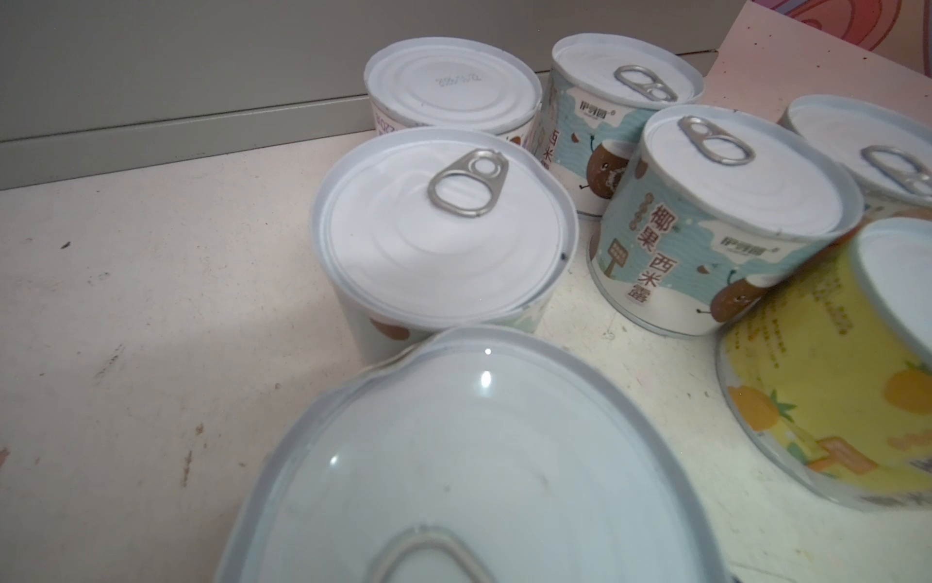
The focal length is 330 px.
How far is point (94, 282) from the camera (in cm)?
14.0
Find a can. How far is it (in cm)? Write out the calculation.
Position in the image: (826, 357)
Edges: (824, 259), (824, 496)
Size in pixels = 496 - 259 = 237 px
True size ≈ 7.7 cm
Distance from the camera = focal length · true size / size in pixels = 330 · 7.7 / 237 = 10.7 cm
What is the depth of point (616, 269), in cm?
14.7
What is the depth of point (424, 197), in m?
0.099
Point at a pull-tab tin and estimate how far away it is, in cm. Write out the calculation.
Position in the image: (490, 173)
Edges: (441, 170), (500, 191)
Size in pixels = √((500 - 441)² + (191 - 170)²) = 63 px
True size ≈ 2.0 cm
Distance from the camera = focal length · true size / size in pixels = 330 · 2.0 / 63 = 10.5 cm
